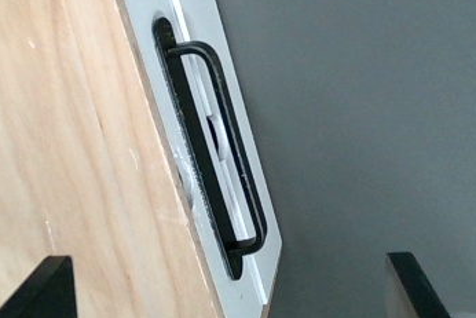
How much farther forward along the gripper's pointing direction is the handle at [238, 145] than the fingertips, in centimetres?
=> 22.0 centimetres
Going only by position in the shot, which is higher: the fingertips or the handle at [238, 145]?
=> the handle at [238, 145]
